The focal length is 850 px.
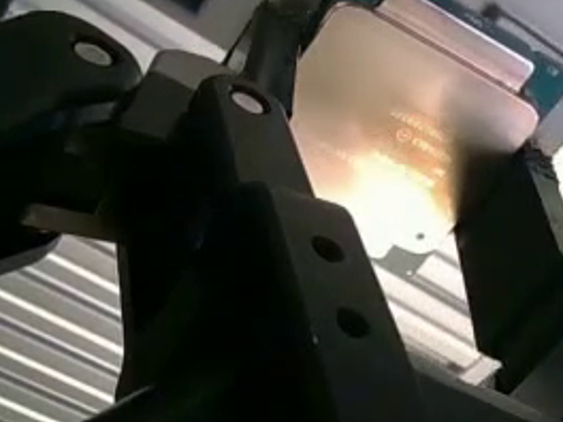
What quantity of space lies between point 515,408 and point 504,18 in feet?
0.956

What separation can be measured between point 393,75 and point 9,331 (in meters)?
0.409

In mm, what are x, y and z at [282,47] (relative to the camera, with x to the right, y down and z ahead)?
(0, -26, 134)

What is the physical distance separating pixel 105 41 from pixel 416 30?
0.048 meters

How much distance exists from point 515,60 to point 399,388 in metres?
0.077

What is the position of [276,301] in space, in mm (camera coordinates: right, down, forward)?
(0, 8, 80)

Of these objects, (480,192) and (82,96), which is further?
(480,192)

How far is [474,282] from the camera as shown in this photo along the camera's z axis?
0.144 meters

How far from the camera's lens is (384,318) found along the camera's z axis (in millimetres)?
81

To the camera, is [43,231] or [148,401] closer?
[148,401]

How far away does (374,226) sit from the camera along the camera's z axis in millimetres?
154

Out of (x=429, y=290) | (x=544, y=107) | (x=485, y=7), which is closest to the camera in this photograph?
(x=544, y=107)

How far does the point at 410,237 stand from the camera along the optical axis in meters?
0.155

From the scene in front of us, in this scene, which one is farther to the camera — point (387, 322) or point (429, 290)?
point (429, 290)

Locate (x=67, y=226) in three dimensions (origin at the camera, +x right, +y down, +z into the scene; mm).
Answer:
(-26, 2, 109)

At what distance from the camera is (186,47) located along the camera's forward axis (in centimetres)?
38.4

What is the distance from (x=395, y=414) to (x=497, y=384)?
0.191ft

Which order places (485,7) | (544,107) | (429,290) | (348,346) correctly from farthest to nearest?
(429,290), (485,7), (544,107), (348,346)

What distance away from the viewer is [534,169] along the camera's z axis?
140 millimetres

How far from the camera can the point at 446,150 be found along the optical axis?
0.469 ft

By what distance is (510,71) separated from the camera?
13.5 centimetres

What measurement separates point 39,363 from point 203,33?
0.787 feet

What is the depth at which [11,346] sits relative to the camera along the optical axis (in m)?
0.504
